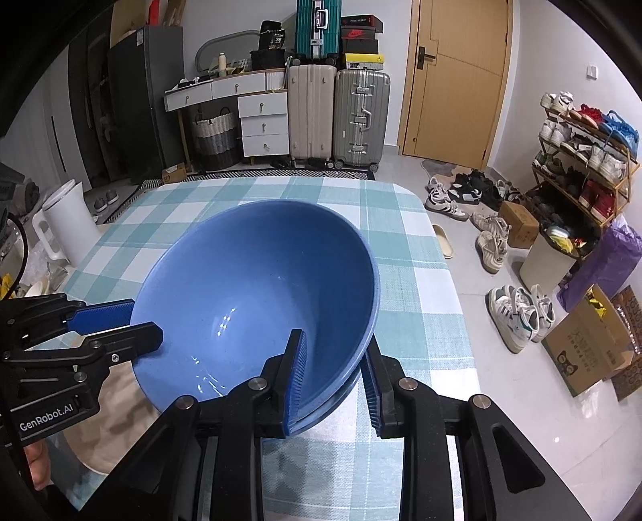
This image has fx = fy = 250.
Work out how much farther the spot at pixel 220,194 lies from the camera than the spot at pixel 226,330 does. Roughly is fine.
0.31 meters

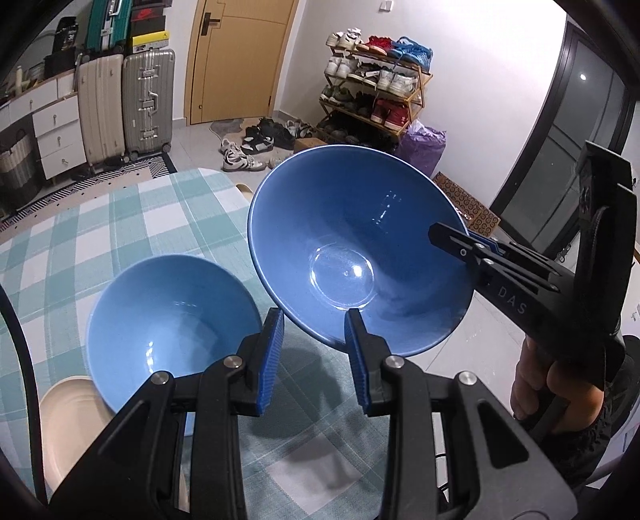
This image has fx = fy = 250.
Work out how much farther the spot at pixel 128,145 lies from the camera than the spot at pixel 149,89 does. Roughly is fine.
0.21 meters

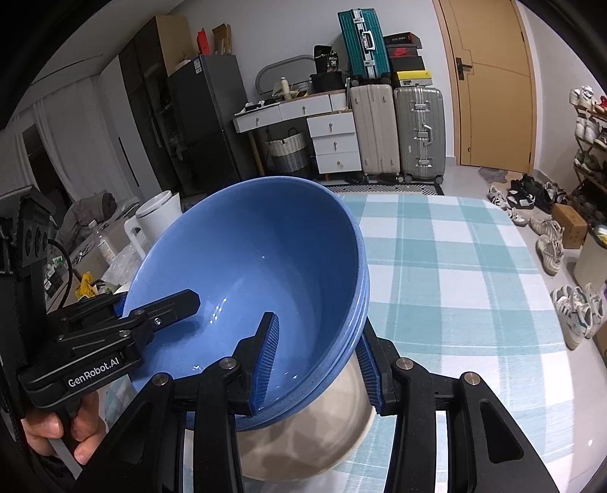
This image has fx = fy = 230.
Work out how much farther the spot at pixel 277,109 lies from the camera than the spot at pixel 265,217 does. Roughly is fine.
1.47 meters

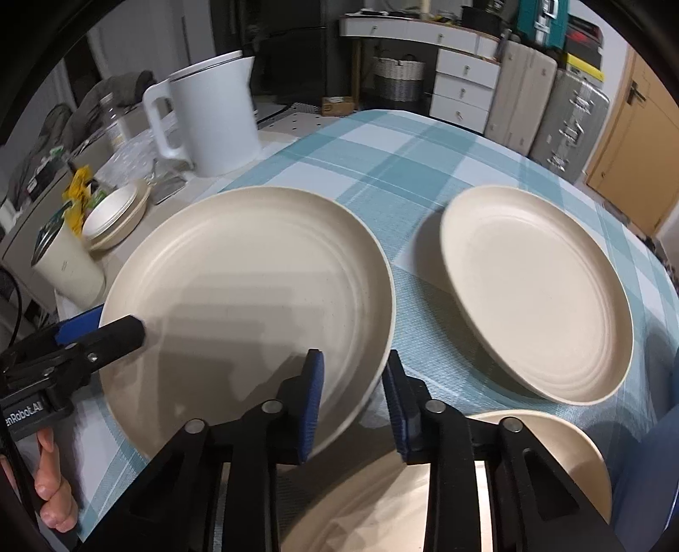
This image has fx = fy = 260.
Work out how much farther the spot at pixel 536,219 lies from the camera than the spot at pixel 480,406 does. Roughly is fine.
0.08 meters

